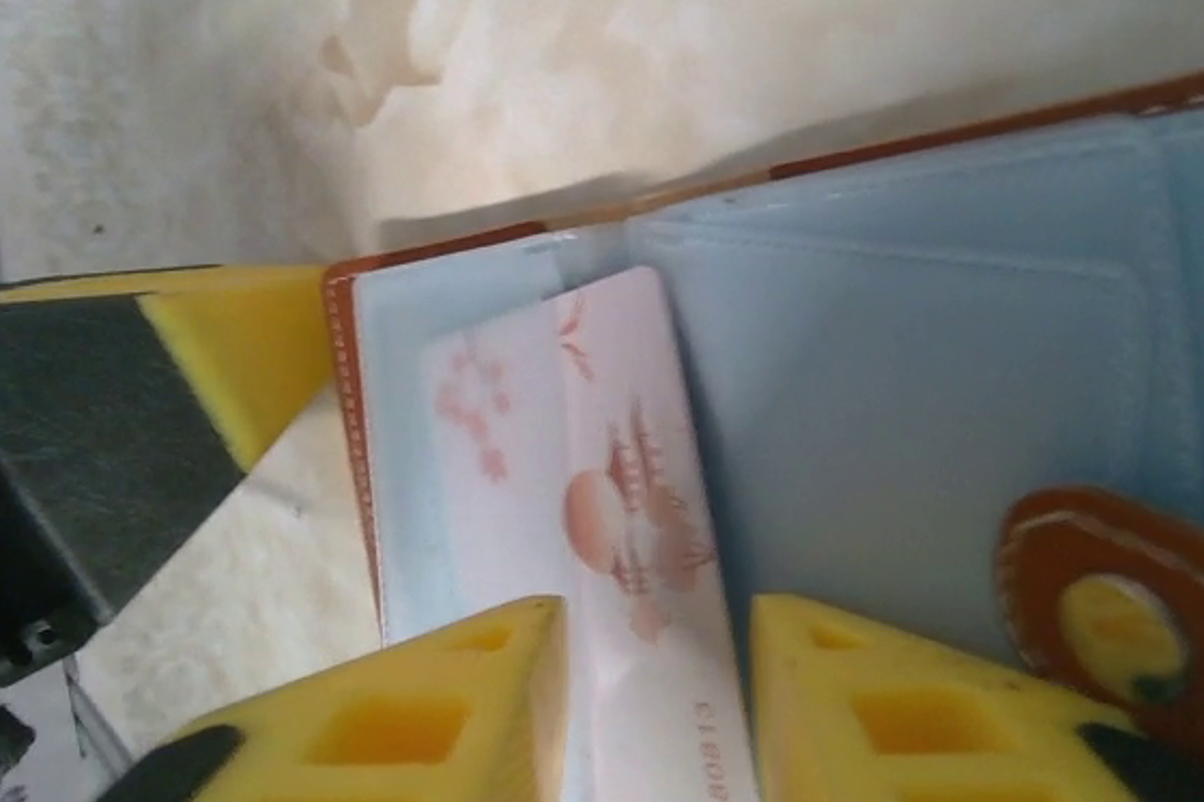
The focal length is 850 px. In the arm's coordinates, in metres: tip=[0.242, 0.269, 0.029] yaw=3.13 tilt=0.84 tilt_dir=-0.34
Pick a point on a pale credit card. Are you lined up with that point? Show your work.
Pale credit card: pixel (581, 439)
Spot straight below the gripper: (716, 606)
Error right in the image ≈ -0.022 m
Error up in the image ≈ 0.016 m
Image right, in the arm's axes = (cos(yaw), sin(yaw)) = (cos(3.13), sin(3.13)) = (-1.000, 0.012)
Image up, in the arm's axes = (-sin(yaw), cos(yaw)) = (-0.012, -1.000)
Move = error right × image right + error up × image up = -0.022 × (-1.000, 0.012) + 0.016 × (-0.012, -1.000) = (0.022, -0.016) m
Goal = tip + move = (0.242, 0.269) + (0.022, -0.016) = (0.264, 0.253) m
Distance to move = √(0.022² + (-0.016)²) = 0.027 m
Lined up (within 0.02 m)? 0.027 ≥ 0.02, so no
